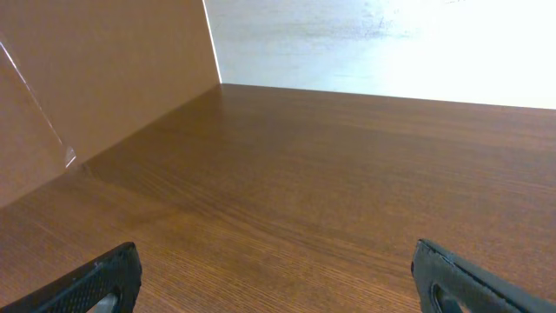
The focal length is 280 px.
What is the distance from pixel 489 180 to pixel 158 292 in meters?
0.395

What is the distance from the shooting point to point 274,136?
503 mm

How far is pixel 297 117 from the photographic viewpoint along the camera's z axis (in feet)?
1.828

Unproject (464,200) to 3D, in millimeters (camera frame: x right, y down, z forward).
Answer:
(212, 50, 321)

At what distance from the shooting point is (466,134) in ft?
1.425

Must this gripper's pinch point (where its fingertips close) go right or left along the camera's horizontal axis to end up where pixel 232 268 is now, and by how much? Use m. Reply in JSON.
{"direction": "left", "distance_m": 0.046}

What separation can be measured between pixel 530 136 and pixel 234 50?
62.5cm

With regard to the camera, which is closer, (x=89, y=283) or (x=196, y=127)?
(x=89, y=283)

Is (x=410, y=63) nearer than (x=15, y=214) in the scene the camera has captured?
No

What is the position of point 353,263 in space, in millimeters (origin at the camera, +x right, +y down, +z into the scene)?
(71, 102, 270)

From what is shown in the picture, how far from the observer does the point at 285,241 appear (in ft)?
0.992

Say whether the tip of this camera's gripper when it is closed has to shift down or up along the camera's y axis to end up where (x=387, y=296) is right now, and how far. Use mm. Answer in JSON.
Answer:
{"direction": "down", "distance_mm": 86}

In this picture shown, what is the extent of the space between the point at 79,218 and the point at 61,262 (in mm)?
74

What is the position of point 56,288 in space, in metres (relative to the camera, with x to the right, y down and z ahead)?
(-0.051, 0.030, 0.063)

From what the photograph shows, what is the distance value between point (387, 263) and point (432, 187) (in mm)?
132

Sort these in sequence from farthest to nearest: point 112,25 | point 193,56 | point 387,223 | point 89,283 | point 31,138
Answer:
point 193,56
point 112,25
point 31,138
point 387,223
point 89,283

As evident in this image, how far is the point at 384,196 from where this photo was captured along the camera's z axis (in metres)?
0.342

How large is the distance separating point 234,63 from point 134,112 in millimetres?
286

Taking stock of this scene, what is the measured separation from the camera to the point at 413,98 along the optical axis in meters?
0.566

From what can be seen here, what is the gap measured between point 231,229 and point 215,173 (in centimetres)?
12.3

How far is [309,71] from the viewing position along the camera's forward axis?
25.54 inches

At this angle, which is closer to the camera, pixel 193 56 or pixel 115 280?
pixel 115 280

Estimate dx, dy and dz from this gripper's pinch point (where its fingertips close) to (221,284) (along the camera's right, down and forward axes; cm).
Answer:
(-5.4, 8.7, 17.1)

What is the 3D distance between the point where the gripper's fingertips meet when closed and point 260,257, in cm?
20.6

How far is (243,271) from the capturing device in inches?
10.89

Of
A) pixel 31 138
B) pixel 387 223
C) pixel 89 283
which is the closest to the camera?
pixel 89 283

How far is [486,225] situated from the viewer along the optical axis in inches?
11.35
